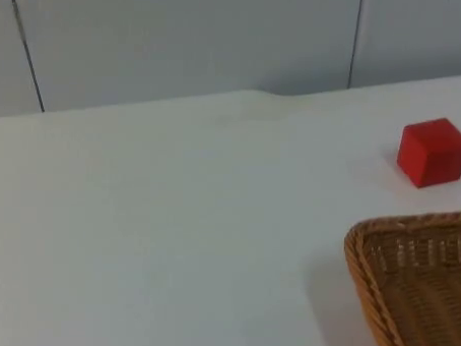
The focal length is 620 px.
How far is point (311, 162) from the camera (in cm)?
69.7
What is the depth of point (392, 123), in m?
0.745
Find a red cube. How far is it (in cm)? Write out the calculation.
Position in the image: (434, 150)
Edges: (427, 121), (439, 183)
Apparent size = √((439 − 427)² + (183 − 121)²) = 63 px
Actual size ≈ 6.6 cm
Distance from the camera = focal length × actual size ÷ apparent size = 620 × 6.6 ÷ 63 = 65.0 cm
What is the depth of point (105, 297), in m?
0.563
